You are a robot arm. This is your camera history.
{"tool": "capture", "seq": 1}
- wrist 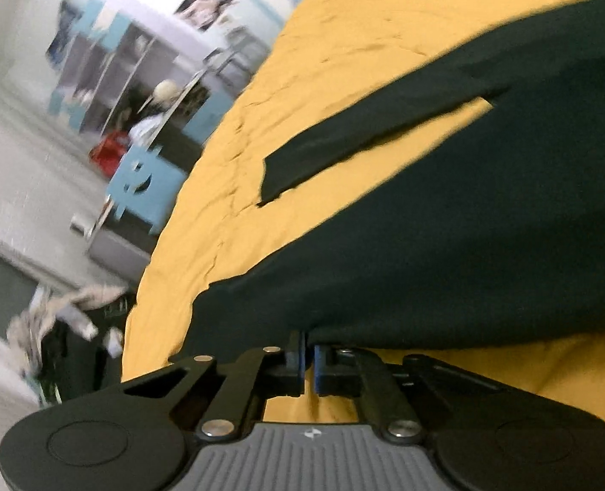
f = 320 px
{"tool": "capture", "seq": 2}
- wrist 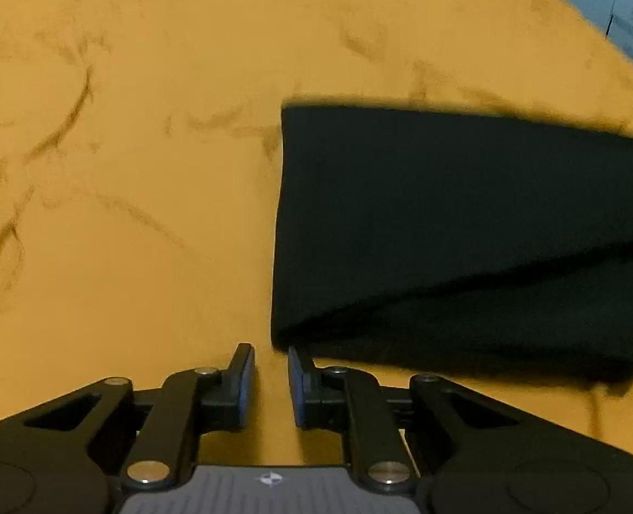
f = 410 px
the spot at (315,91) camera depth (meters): 0.37
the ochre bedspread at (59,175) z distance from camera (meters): 0.26
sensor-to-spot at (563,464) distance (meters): 0.06
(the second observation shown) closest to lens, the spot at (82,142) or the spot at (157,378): spot at (157,378)
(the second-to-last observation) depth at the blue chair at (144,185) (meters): 1.82
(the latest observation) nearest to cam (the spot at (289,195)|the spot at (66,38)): spot at (289,195)
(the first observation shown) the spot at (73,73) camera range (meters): 1.84
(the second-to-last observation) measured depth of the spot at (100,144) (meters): 2.37
